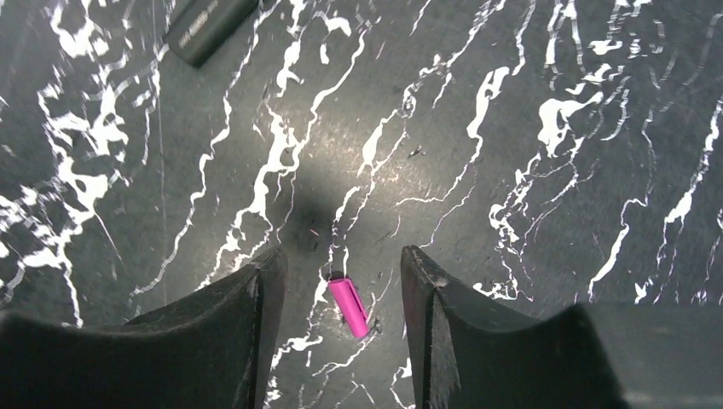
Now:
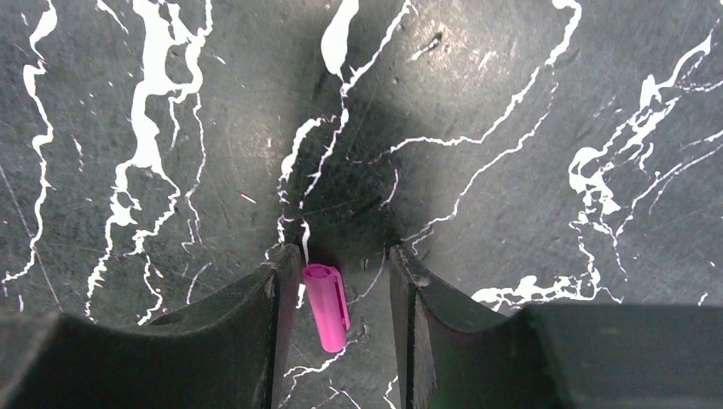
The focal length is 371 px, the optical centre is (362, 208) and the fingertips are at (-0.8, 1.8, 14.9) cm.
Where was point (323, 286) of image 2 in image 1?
[343, 291]
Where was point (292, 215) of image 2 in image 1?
[339, 243]
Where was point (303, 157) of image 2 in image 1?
[348, 208]
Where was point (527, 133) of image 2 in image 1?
[465, 196]
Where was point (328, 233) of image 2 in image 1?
[359, 255]
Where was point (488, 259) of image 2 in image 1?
[453, 272]
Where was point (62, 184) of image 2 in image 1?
[200, 223]
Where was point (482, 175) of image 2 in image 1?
[445, 219]
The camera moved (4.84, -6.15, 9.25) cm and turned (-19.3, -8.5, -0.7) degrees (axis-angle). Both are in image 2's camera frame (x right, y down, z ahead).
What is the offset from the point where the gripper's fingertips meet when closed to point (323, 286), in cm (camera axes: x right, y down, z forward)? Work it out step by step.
Same point in image 1: (343, 291)
Lens distortion: small
With the camera's turn undone = (343, 291) rotated by (19.3, 8.5, 0.7) degrees = (398, 164)
Parallax in y = 164 - 286 = -122 px
Pixels from centre = 164 - 208 = -44 px
Depth = (focal length * move down - pixels from centre * move ahead) / parallax = (371 * (-6.15) - (-44) * 9.25) / (-122) = (-2281.65 - (-407)) / (-122) = -1874.65 / (-122) = 15.4 cm
Right of the camera = (x - centre x) * depth / focal length = (323 - 362) * 15.4 / 371 = -1.6 cm
Down from the camera = (y - centre y) * depth / focal length = (286 - 208) * 15.4 / 371 = 3.2 cm
Offset = (right, down, depth) - fingertips = (-1.6, 3.2, 15.4) - (-0.8, 1.8, 14.9) = (-0.8, 1.4, 0.5) cm
Between the fingers? maybe
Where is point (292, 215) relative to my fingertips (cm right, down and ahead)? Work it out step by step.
Same point in image 1: (339, 243)
Lens distortion: small
With the camera's turn undone = (339, 243) rotated by (19.3, 8.5, 0.7) degrees = (395, 116)
Parallax in x = 395 - 292 = 103 px
Pixels from centre = 395 - 362 = 33 px
Depth = (focal length * move right - pixels from centre * move ahead) / parallax = (371 * 4.84 - 33 * 9.25) / 103 = (1795.64 - 305.25) / 103 = 1490.39 / 103 = 14.5 cm
Right of the camera = (x - centre x) * depth / focal length = (292 - 362) * 14.5 / 371 = -2.7 cm
Down from the camera = (y - centre y) * depth / focal length = (215 - 208) * 14.5 / 371 = 0.3 cm
Offset = (right, down, depth) - fingertips = (-2.7, 0.3, 14.5) - (-0.8, 1.8, 14.9) = (-1.9, -1.5, -0.4) cm
Between the fingers? maybe
